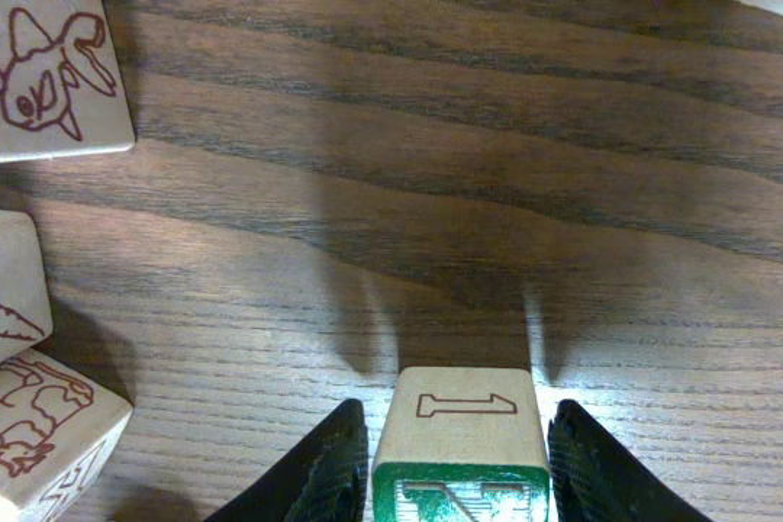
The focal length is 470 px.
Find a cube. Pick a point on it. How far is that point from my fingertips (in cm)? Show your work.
Where the fingertips would meet: at (449, 428), depth ≈ 9.5 cm
Cube: at (461, 470), depth ≈ 7.5 cm
Forward = object depth − fingertip depth = 7.5 − 9.5 = -2.0 cm
Right of the fingertips ≈ 0.2 cm
Down from the fingertips ≈ 0.0 cm
Distance = √(forward² + right² + down²) = √((-2.0)² + 0.2² + 0.0²) = 2.0 cm
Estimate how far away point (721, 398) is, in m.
0.104
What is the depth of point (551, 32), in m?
0.084
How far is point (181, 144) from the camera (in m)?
0.093
